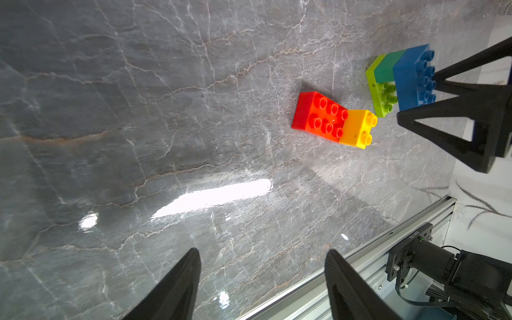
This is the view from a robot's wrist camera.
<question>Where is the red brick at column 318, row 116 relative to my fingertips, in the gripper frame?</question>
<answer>right: 5.1 centimetres, up: 4.8 centimetres, forward: 9.3 centimetres</answer>
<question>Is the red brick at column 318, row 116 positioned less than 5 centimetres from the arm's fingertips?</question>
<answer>nope</answer>
